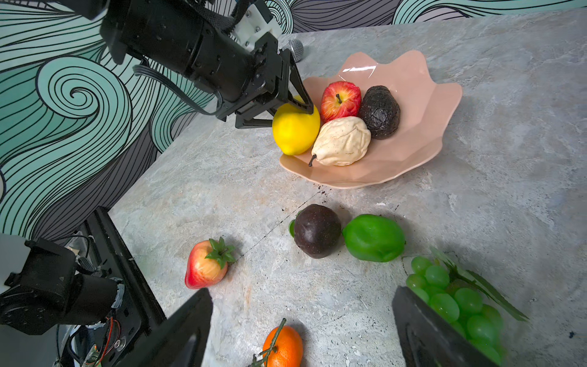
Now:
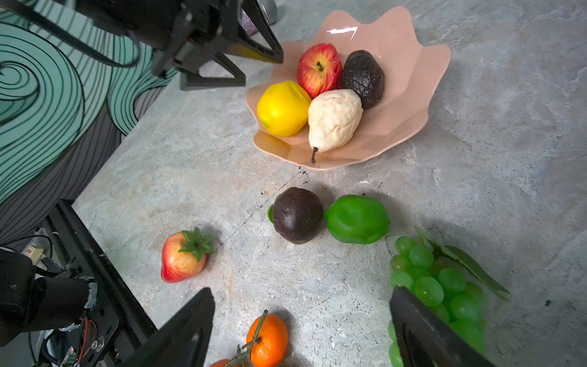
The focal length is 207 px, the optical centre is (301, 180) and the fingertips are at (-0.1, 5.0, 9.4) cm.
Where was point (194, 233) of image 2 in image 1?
[219, 243]
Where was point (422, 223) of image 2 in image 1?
[438, 246]
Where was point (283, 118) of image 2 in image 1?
[298, 138]
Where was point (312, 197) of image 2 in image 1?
[331, 214]
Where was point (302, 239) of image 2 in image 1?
[320, 253]
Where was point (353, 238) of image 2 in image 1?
[370, 254]
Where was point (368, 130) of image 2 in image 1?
[384, 156]
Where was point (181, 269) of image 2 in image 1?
[205, 275]
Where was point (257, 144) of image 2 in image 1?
[282, 164]
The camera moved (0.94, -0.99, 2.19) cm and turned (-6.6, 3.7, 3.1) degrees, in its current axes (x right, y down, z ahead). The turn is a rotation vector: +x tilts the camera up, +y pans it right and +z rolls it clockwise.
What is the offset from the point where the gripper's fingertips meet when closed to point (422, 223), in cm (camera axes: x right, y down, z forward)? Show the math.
Same point in image 1: (438, 246)
Lens distortion: small, but non-square pixels can throw off triangulation
Estimated depth ≈ 22.4 cm
Right of the camera ≈ 13.0 cm
Down from the camera ≈ 4.4 cm
From the fingertips = (right, down, depth) - fingertips = (13.0, 4.4, 22.4) - (-0.1, 5.0, 9.4) = (13.1, -0.6, 13.0) cm
Between the fingers? no
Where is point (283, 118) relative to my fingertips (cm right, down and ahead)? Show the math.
Same point in image 1: (298, 138)
Lens distortion: small
With the camera's turn undone = (298, 138) rotated by (6.6, -3.7, -3.1) degrees = (281, 113)
Shift in y = 113 - 118 = -5 px, too small to triangulate
Estimated depth ≈ 25.5 cm
Right of the camera ≈ -2.3 cm
Down from the camera ≈ -7.2 cm
From the fingertips = (right, down, depth) - fingertips = (-2.3, -7.2, 25.5) - (-0.1, 5.0, 9.4) = (-2.2, -12.2, 16.1) cm
Between the fingers? no
